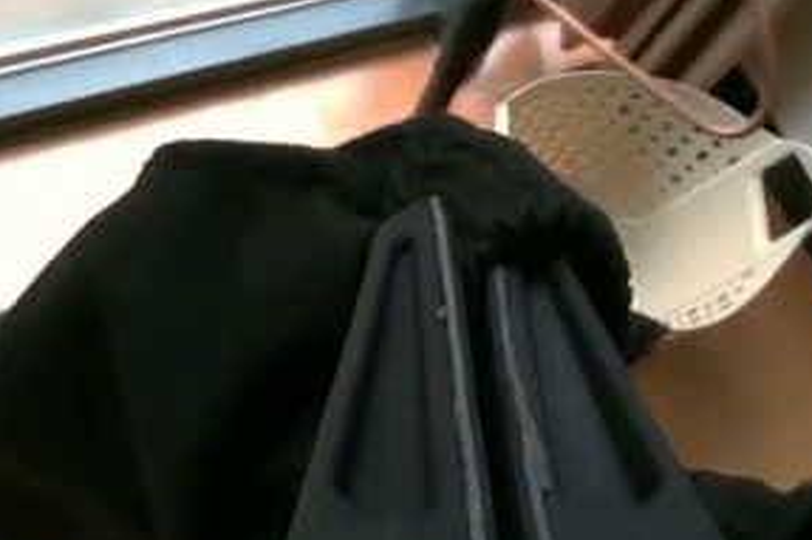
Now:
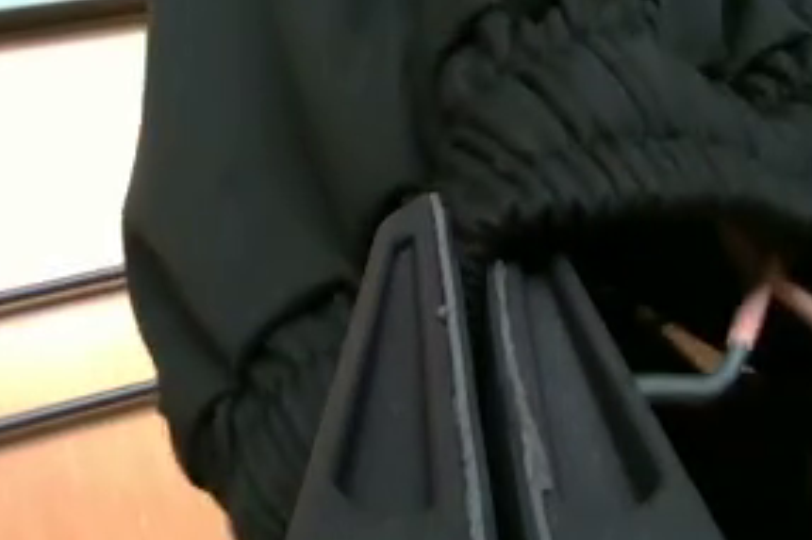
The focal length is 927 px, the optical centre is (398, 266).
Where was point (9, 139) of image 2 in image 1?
out of view
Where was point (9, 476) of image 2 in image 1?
out of view
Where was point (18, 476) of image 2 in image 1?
out of view
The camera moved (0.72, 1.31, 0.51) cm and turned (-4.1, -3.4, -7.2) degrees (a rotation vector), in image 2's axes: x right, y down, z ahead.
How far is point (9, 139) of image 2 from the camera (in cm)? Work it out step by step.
Same point in image 1: out of view, so can't triangulate
Depth ≈ 137.4 cm
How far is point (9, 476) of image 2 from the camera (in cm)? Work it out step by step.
Same point in image 1: out of view, so can't triangulate
Depth ≈ 121.4 cm
